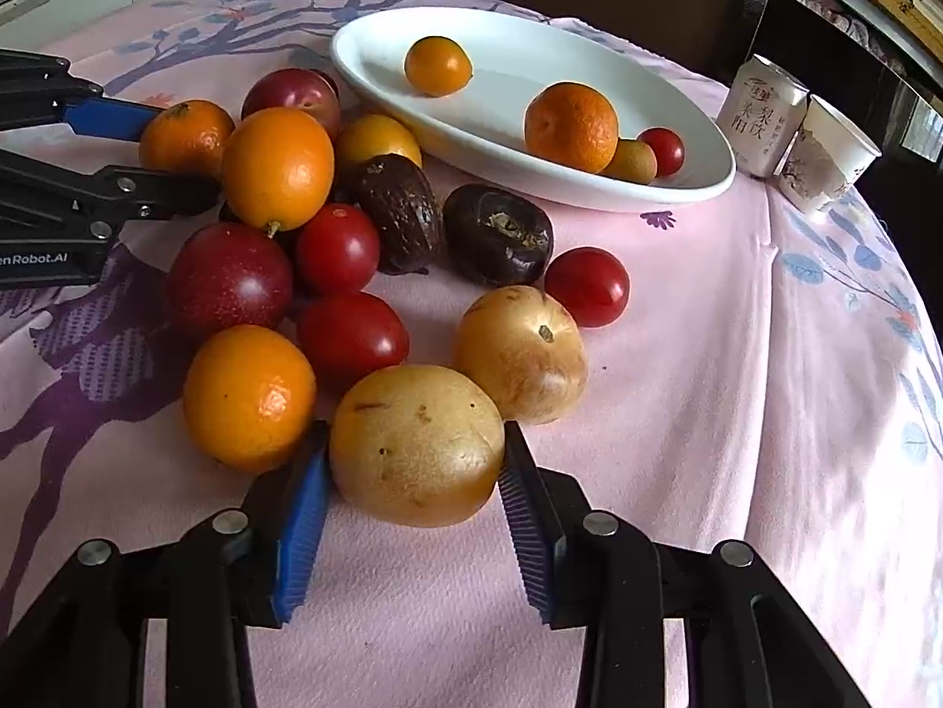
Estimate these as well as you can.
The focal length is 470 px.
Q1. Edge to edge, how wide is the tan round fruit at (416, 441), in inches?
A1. 1.6 in

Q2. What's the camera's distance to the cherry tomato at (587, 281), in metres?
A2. 0.157 m

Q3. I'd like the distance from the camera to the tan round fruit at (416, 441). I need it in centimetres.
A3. 9.9 cm

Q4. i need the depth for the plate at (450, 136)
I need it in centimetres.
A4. 17.8 cm

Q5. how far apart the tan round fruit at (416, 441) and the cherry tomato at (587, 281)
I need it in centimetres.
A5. 9.2 cm

